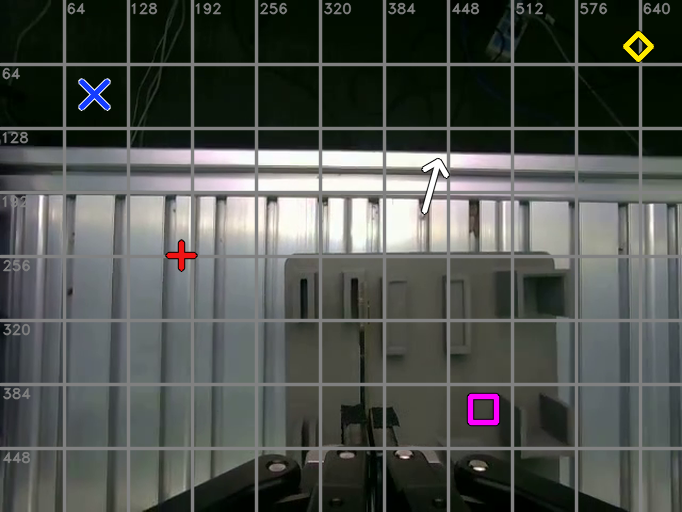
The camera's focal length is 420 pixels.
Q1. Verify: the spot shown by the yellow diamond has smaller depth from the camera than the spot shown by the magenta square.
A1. nope

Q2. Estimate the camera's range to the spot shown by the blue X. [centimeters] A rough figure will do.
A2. 117 cm

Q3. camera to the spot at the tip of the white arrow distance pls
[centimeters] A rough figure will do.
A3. 33 cm

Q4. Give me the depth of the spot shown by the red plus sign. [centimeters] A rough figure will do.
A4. 33 cm

